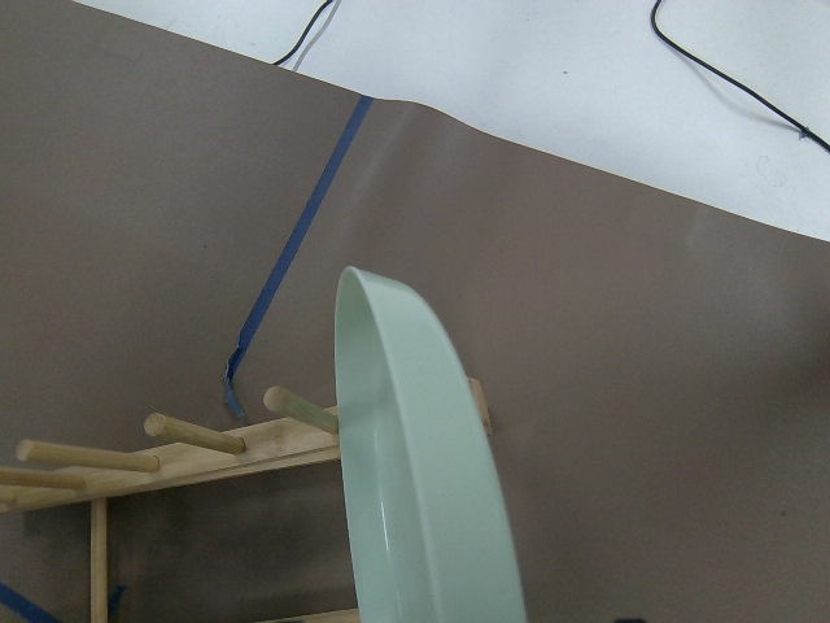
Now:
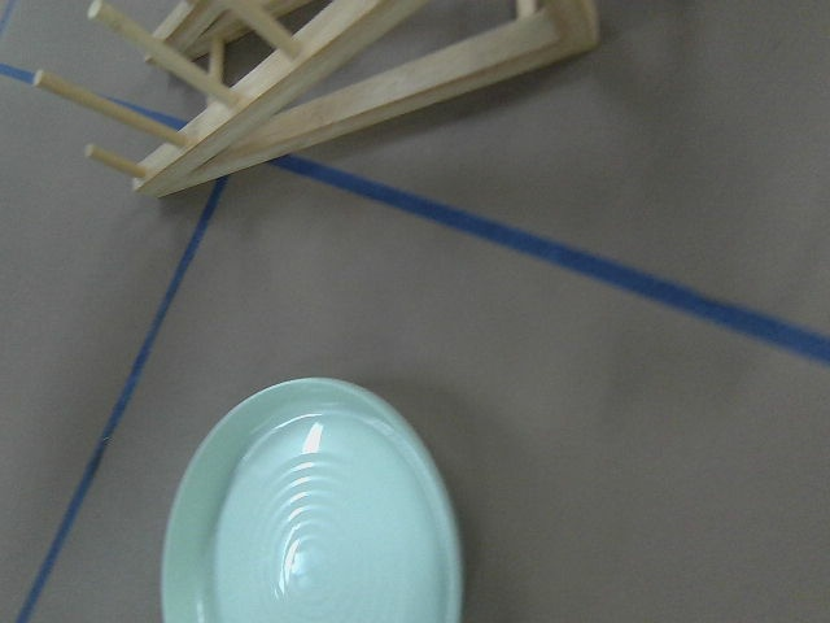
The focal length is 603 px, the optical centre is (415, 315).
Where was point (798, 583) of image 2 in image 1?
out of view
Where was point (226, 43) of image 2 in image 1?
[96, 500]
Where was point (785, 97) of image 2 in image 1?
out of view
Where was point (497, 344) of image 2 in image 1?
out of view
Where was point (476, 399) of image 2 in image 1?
out of view
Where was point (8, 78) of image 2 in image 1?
out of view
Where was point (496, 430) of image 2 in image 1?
out of view
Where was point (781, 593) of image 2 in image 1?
out of view
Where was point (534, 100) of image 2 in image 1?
out of view
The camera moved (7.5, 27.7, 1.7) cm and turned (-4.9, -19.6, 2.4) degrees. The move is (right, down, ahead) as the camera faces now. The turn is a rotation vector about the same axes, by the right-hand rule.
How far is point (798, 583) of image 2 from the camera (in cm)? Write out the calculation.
Same point in image 1: out of view, so can't triangulate
Depth by eye ≈ 21.7 cm
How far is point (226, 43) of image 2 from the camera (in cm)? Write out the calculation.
Same point in image 1: (96, 500)
Lens distortion: small
Without the rotation = (96, 500) rotated by (4.9, 19.6, -2.4) degrees = (337, 436)
Disparity in y = 436 - 43 = 393 px
Pixels from centre = 436 - 315 = 121 px
Depth = (focal length × move down - pixels from centre × move ahead) / disparity = (603 × 27.7 - 121 × 1.7) / 393 = (16703.1 - 205.7) / 393 = 16497.4 / 393 = 42.0 cm
